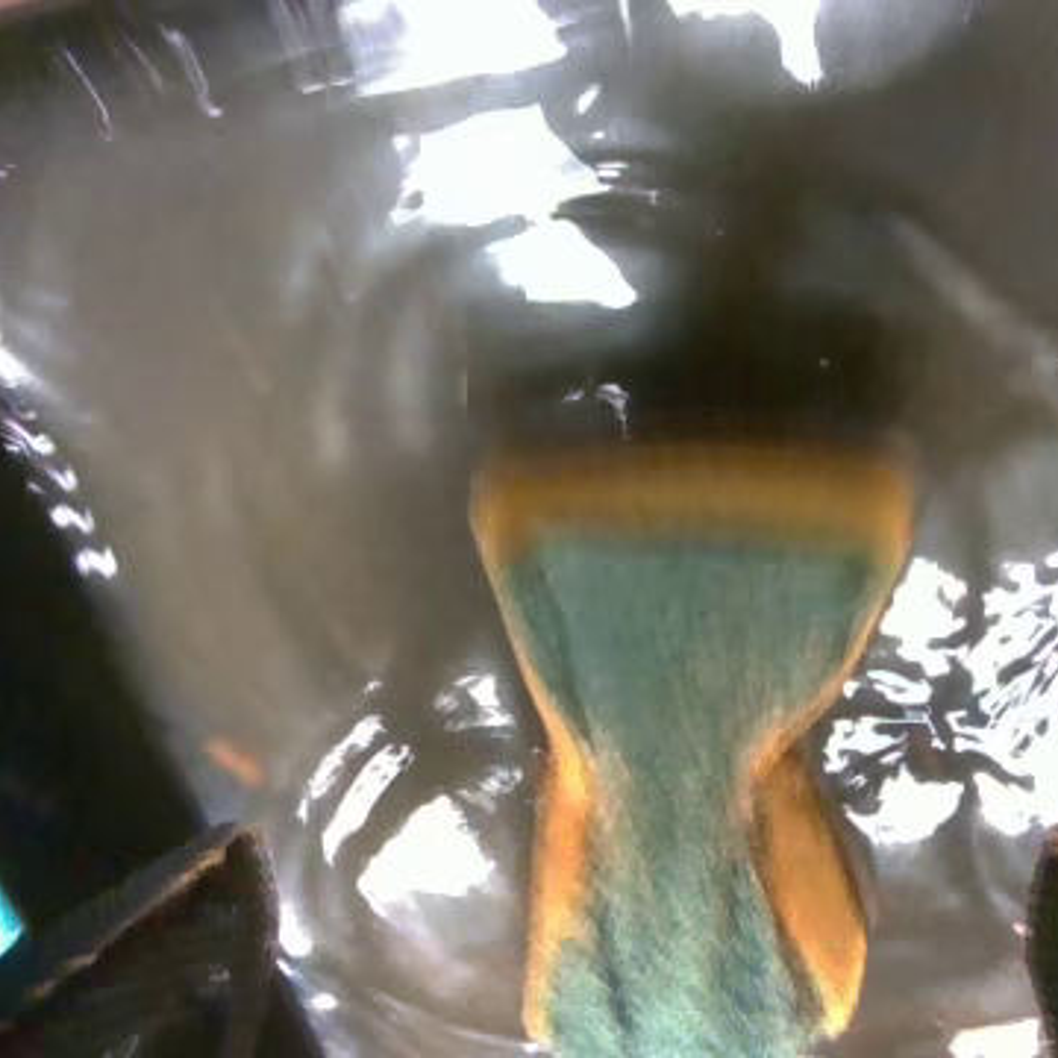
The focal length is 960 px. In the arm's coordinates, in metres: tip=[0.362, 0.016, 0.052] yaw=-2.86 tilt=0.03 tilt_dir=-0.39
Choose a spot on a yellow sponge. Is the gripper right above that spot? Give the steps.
Yellow sponge: pixel (686, 733)
Going straight down, the gripper lands at: (652, 695)
Gap right in the image ≈ 0.005 m
Gap up in the image ≈ -0.006 m
Image right, in the arm's axes = (cos(yaw), sin(yaw)) = (cos(-2.86), sin(-2.86)) = (-0.961, -0.278)
Image up, in the arm's axes = (-sin(yaw), cos(yaw)) = (0.278, -0.961)
Move = gap right · image right + gap up · image up = 0.005 · (-0.961, -0.278) + (-0.006) · (0.278, -0.961) = (-0.006, 0.004) m
Goal = tip + move = (0.362, 0.016) + (-0.006, 0.004) = (0.356, 0.020) m
Distance to move = √((-0.006)² + 0.004²) = 0.007 m
Lined up (within 0.02 m)? 0.007 < 0.02, so yes
